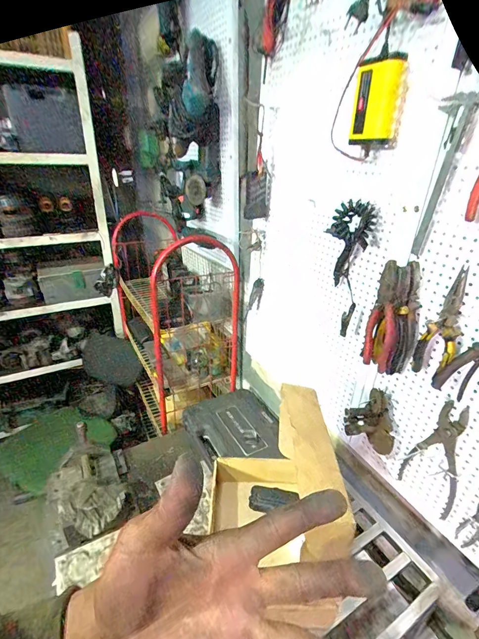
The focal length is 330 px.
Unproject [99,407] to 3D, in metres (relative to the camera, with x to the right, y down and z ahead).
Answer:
(-0.776, 0.488, 1.814)

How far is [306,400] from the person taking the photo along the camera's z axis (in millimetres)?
592

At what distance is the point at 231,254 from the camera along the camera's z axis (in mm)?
1168

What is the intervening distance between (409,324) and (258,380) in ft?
2.517

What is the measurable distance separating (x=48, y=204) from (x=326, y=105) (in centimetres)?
166.4

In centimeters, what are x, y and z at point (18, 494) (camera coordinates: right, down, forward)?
(-102.4, 80.8, 151.4)

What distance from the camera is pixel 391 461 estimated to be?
2.327ft

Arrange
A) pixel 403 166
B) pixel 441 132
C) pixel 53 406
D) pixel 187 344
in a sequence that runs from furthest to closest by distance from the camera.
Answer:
pixel 53 406 → pixel 187 344 → pixel 403 166 → pixel 441 132

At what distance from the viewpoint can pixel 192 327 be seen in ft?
4.001

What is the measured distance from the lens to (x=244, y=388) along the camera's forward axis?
4.493 feet

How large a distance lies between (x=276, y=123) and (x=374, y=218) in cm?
40.5

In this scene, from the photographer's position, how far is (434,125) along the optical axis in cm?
50.6

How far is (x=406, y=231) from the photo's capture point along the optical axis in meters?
0.589

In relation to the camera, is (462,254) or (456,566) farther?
(456,566)

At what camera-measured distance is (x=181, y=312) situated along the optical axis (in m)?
1.163

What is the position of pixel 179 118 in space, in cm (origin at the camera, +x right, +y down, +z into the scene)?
(-17.6, -59.3, 96.7)

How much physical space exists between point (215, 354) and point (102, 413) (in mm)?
930

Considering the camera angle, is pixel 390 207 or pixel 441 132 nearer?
pixel 441 132

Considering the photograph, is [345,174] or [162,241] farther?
[162,241]

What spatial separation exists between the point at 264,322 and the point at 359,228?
588 mm

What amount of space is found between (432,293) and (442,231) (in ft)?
0.339

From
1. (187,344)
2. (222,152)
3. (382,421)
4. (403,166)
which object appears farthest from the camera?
(187,344)

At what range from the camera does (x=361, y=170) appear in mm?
644
